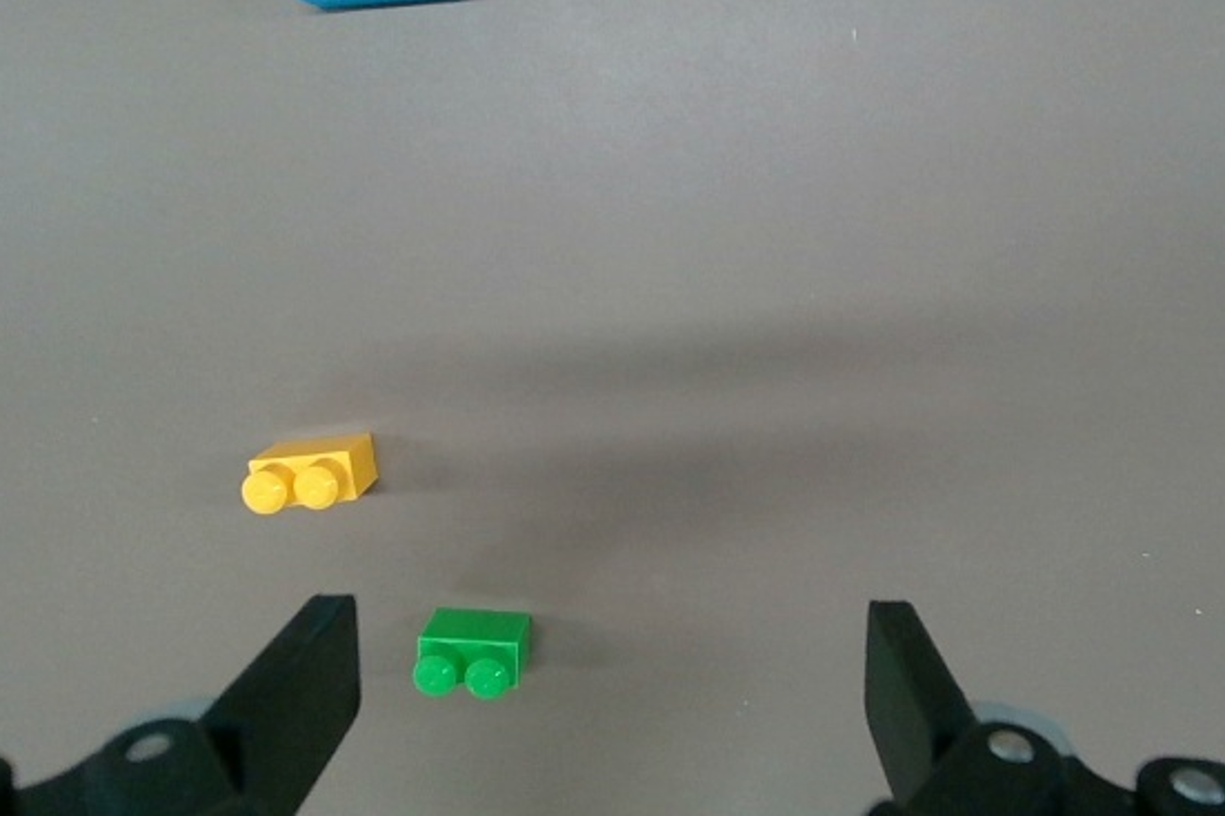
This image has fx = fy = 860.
the green brick width, estimated (cm): 6.6
